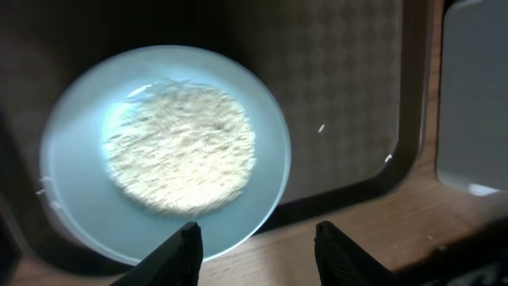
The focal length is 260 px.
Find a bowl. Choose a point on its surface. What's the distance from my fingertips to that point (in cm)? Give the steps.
Where the fingertips would meet: at (253, 234), depth ≈ 9.5 cm
Bowl: at (122, 230), depth ≈ 14.5 cm
Forward = object depth - fingertip depth = 14.5 - 9.5 = 5.0 cm
Right of the fingertips ≈ -7.5 cm
Down from the fingertips ≈ 1.6 cm
Straight-line distance = √(forward² + right² + down²) = √(5.0² + (-7.5)² + 1.6²) = 9.2 cm
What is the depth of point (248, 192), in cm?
17.0
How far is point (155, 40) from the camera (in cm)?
15.5
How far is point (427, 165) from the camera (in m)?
0.250
